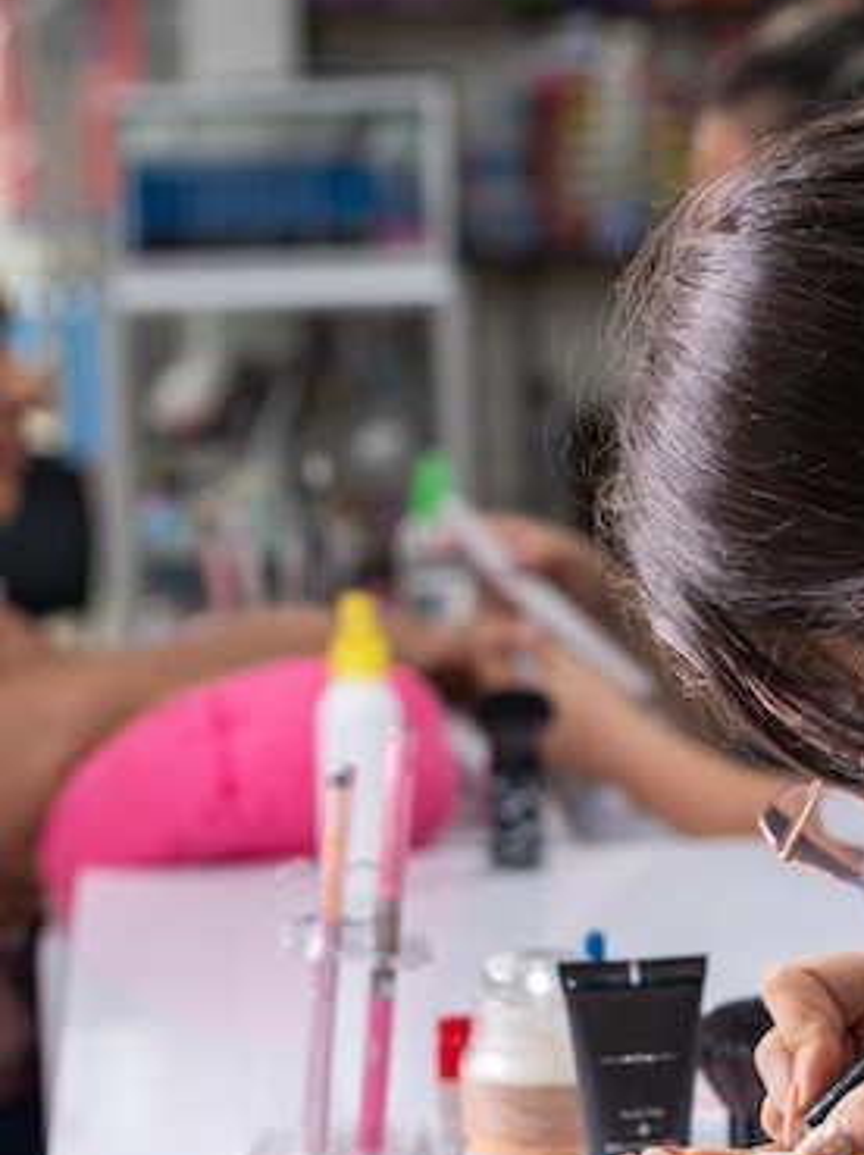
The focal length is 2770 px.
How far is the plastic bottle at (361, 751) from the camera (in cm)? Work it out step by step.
Edge pixels: (384, 633), (345, 918)
Physical size: about 21.5 cm
Size in pixels = sqrt((384 - 345)^2 + (918 - 633)^2) = 288 px
Depth = focal length * physical size / size in pixels = 2770 * 21.5 / 288 = 206.8 cm
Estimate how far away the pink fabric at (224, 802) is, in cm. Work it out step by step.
Edge pixels: (39, 844), (456, 762)
Physical size: about 34.8 cm
Size in pixels = sqrt((456 - 39)^2 + (844 - 762)^2) = 425 px
Depth = focal length * physical size / size in pixels = 2770 * 34.8 / 425 = 226.8 cm
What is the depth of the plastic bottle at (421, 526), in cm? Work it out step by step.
Edge pixels: (424, 448), (458, 621)
Physical size: about 21.0 cm
Size in pixels = sqrt((458 - 424)^2 + (621 - 448)^2) = 176 px
Depth = focal length * physical size / size in pixels = 2770 * 21.0 / 176 = 330.5 cm
